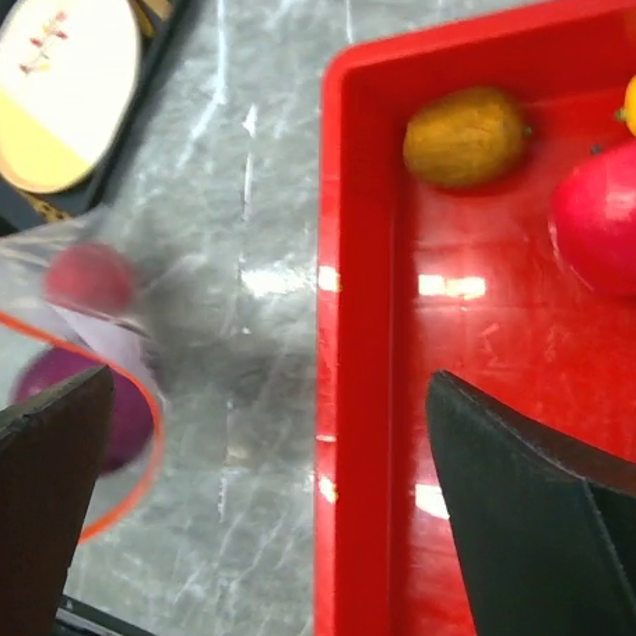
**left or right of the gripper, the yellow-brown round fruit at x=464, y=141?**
right

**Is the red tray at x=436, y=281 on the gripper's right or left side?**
right

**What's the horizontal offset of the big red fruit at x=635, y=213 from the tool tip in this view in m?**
right: 0.16 m

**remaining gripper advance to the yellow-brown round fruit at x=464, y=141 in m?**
around 0.19 m

